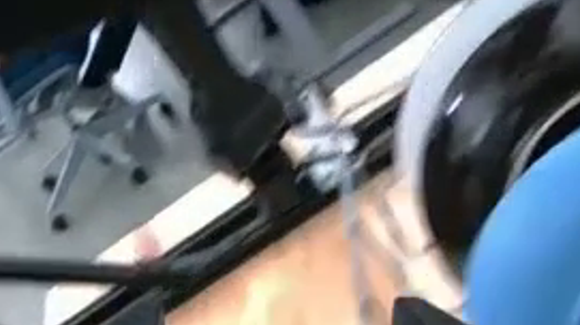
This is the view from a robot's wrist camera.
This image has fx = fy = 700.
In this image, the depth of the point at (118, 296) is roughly 0.752 m.
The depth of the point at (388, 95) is 0.759 m.
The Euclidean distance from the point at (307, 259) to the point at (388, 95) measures 0.207 m.
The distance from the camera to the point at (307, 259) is 0.668 m.
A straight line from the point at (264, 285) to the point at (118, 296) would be 0.184 m long.
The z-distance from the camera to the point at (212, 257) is 0.709 m.
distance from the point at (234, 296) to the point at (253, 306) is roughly 0.034 m
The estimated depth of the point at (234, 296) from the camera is 0.687 m.
